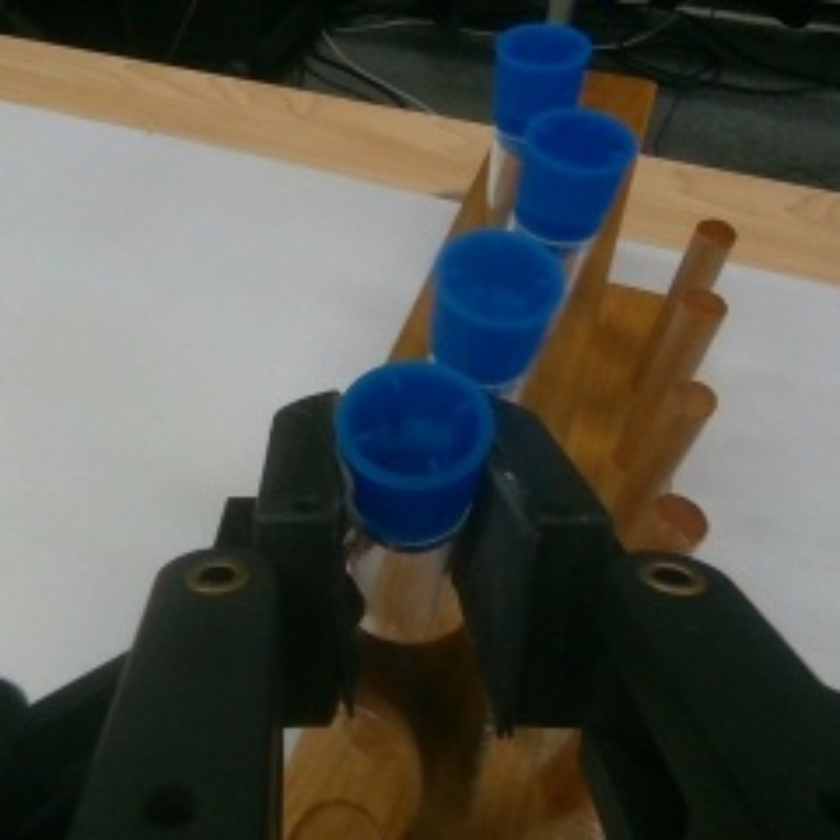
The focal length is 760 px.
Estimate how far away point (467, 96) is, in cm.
160.9
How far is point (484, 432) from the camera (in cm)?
8.2
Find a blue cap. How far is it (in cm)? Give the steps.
Location: (414, 425)
Edges: (401, 366), (436, 541)
Span in the image = √((436 - 401)² + (541 - 366)²) = 178 px
Actual span ≈ 2.1 cm
Distance from the camera = focal length · actual span / span in the image = 760 · 2.1 / 178 = 9.0 cm
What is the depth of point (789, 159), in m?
1.401
